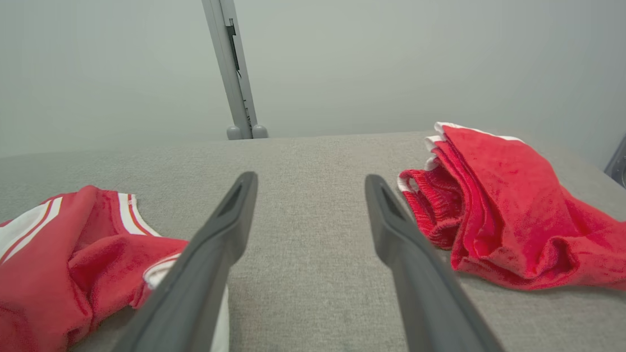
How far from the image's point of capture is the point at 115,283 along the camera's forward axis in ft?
0.589

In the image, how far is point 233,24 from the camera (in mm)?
584

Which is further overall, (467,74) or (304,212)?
(467,74)

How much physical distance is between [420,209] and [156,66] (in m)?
0.679

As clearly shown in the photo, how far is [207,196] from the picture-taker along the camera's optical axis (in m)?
0.306

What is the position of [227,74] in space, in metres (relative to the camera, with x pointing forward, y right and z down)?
(0.650, -0.206, -0.244)

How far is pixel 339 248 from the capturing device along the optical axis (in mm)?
236

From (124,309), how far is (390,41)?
0.624 metres

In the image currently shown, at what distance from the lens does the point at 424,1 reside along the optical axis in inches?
20.83

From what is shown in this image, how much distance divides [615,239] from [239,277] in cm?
28.5

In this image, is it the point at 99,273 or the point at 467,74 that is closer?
the point at 99,273

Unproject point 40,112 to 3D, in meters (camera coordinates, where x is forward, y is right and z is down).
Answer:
(0.737, -0.765, -0.177)

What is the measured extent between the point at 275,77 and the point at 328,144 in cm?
33.0

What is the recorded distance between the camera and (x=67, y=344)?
6.55 inches

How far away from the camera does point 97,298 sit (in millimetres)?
176

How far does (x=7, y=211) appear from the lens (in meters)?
0.315

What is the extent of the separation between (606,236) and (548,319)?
7.9 centimetres

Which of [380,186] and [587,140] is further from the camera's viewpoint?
[587,140]

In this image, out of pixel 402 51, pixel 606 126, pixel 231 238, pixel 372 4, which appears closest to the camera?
pixel 231 238

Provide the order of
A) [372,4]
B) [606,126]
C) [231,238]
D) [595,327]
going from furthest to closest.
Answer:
1. [606,126]
2. [372,4]
3. [595,327]
4. [231,238]

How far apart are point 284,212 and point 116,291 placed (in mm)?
145

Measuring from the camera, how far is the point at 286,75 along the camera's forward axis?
25.26 inches

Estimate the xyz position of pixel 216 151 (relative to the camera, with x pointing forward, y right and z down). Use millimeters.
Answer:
(400, -141, -36)
